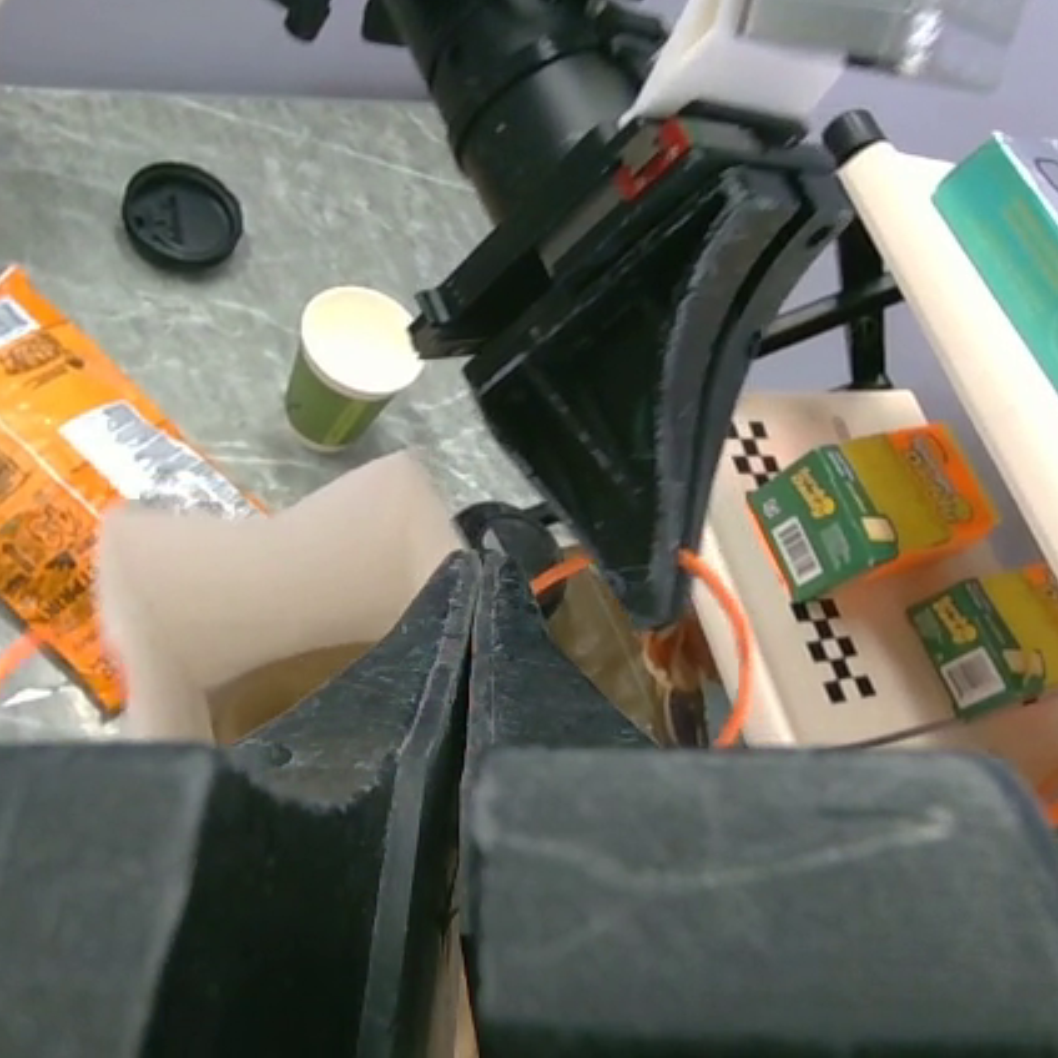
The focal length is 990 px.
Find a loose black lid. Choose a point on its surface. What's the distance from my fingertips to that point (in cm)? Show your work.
Where the fingertips would meet: pixel (482, 575), depth ≈ 14.9 cm
Loose black lid: pixel (180, 218), depth ≈ 78.3 cm
Forward = object depth - fingertip depth = 78.3 - 14.9 = 63.4 cm
Right of the fingertips ≈ -26.4 cm
Down from the fingertips ≈ -20.7 cm
Total distance = √(forward² + right² + down²) = √(63.4² + (-26.4)² + (-20.7)²) = 71.7 cm
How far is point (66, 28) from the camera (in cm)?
81.3
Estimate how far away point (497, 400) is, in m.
0.269
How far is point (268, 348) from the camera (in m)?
0.779
